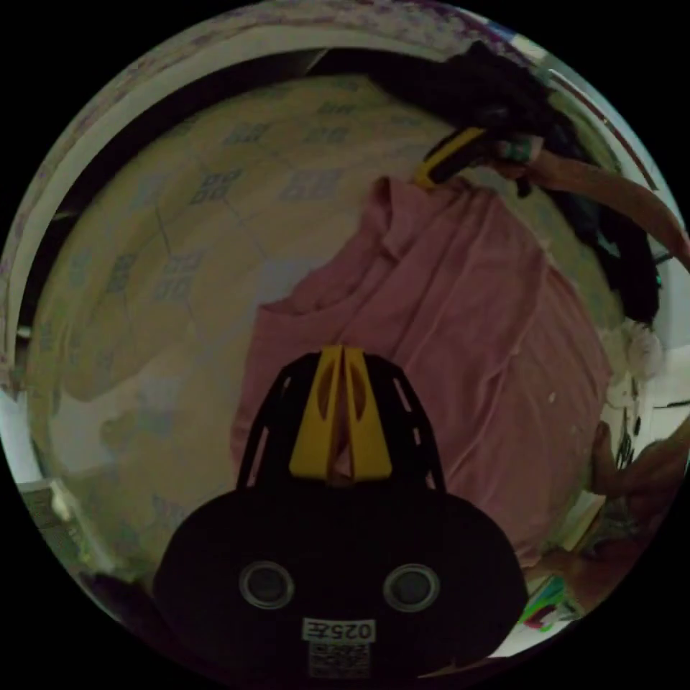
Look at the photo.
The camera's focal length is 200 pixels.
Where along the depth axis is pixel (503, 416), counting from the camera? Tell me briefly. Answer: Pixel (503, 416) sits about 18 centimetres away.
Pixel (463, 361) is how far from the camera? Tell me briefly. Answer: 17 centimetres or so.
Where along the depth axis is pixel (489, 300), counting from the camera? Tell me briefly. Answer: Depth: 19 centimetres.
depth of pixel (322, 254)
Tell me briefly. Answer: 19 centimetres, roughly.
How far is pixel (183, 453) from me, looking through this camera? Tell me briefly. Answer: 15 centimetres from the camera.
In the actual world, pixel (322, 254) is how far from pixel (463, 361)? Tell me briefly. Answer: That's roughly 18 centimetres.
